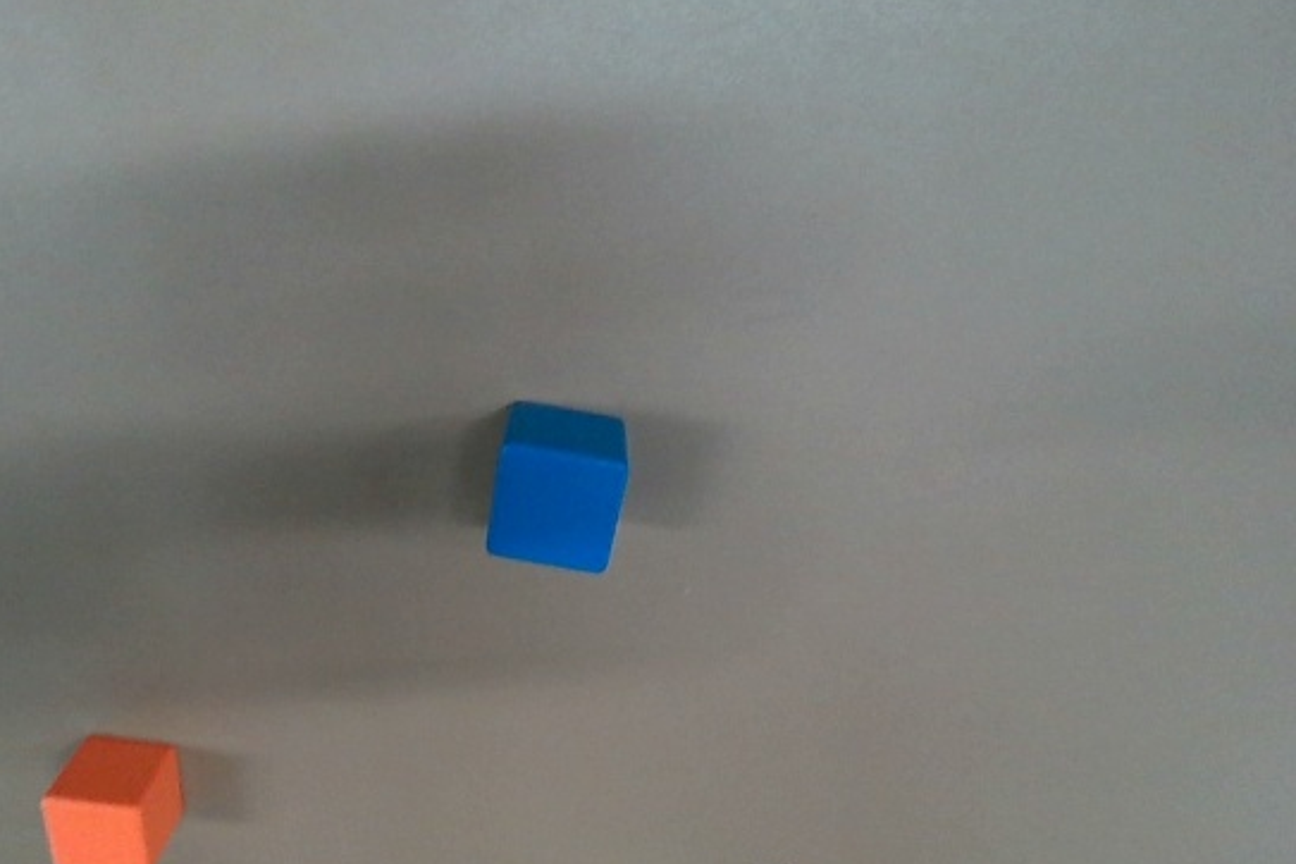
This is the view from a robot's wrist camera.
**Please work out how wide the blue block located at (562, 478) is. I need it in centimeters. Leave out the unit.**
4.8

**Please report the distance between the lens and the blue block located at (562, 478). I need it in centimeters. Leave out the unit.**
35.6

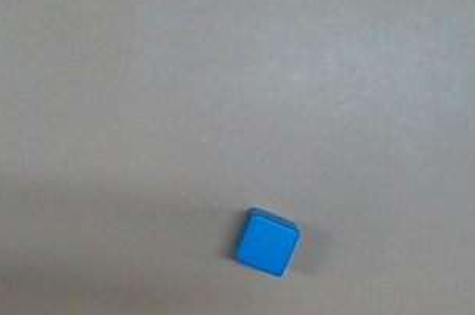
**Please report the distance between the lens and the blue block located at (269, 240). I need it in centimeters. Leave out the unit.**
58.5

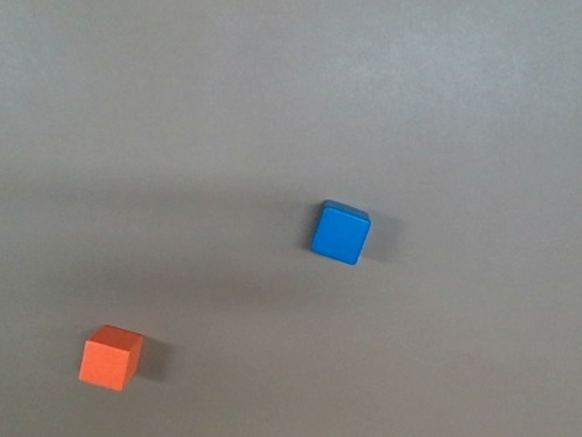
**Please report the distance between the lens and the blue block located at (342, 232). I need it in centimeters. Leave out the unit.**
57.2

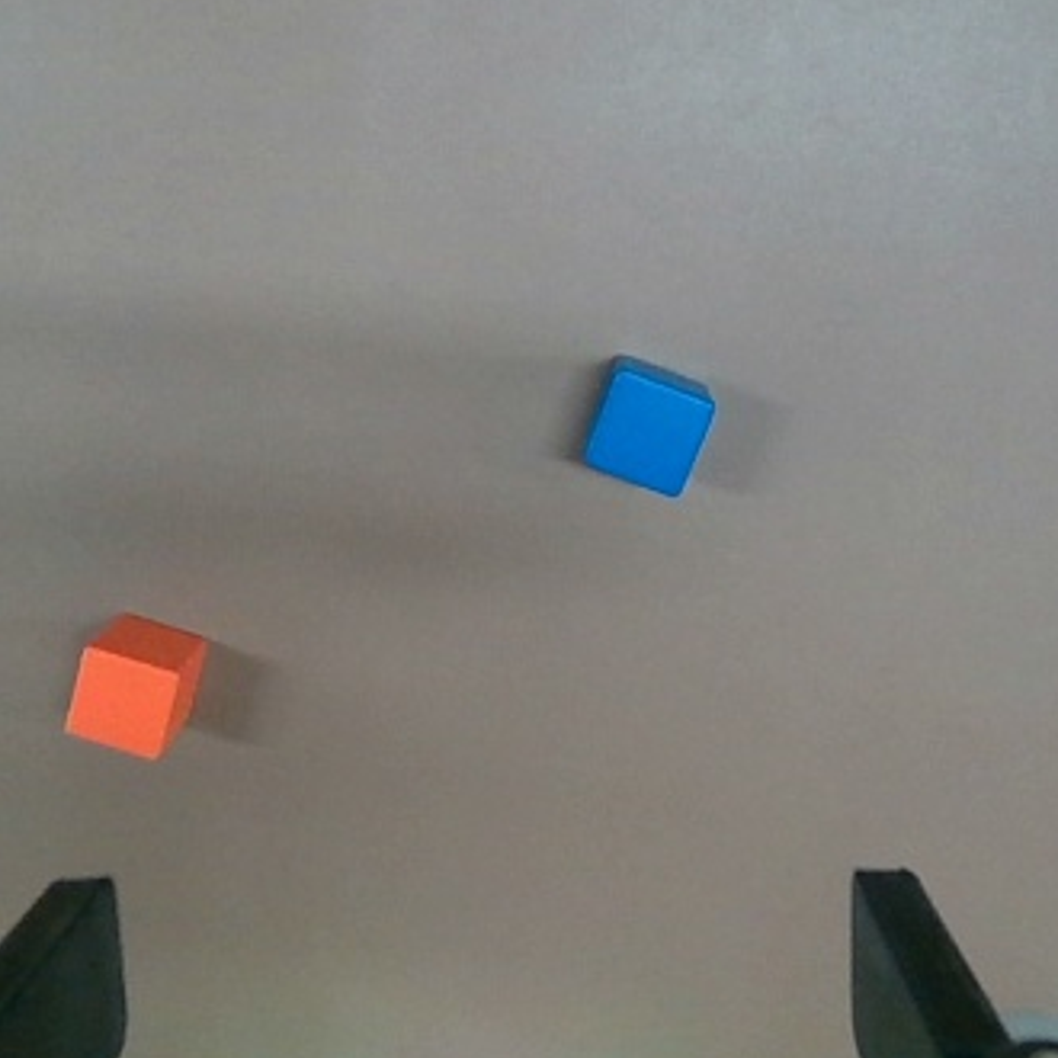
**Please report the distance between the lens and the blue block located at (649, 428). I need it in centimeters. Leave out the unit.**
58.2

